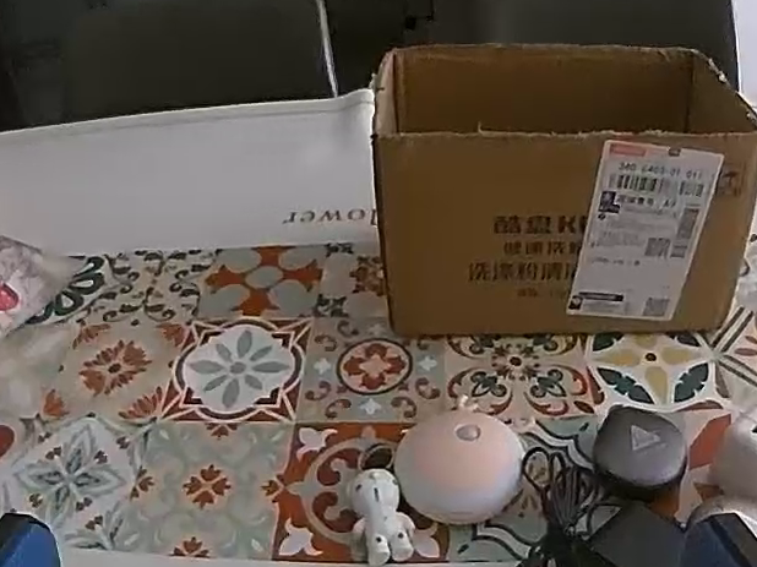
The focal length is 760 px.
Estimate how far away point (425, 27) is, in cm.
182.4
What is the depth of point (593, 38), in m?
0.925
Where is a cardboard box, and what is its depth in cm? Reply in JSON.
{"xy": [496, 140], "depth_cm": 40.5}
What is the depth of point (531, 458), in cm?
41.5
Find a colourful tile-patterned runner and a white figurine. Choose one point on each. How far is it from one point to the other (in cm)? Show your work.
Colourful tile-patterned runner: at (203, 401), depth ≈ 48.1 cm
White figurine: at (387, 533), depth ≈ 37.1 cm
Offset across the image ≈ 12.9 cm
Depth offset = 48.1 - 37.1 = 11.0 cm
Distance = √(offset across the image² + depth offset²) = √(12.9² + 11.0²) = 17.0 cm
